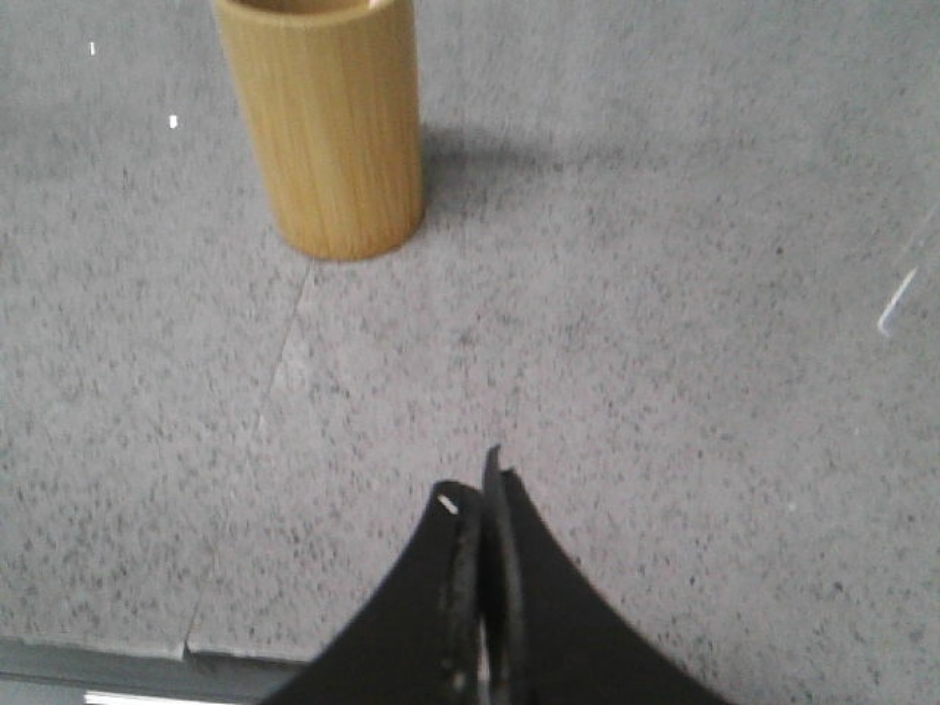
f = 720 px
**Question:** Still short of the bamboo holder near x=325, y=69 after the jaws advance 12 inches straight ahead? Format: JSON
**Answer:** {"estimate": false}

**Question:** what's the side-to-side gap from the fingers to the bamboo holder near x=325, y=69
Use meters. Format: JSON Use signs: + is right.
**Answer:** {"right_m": -0.058}

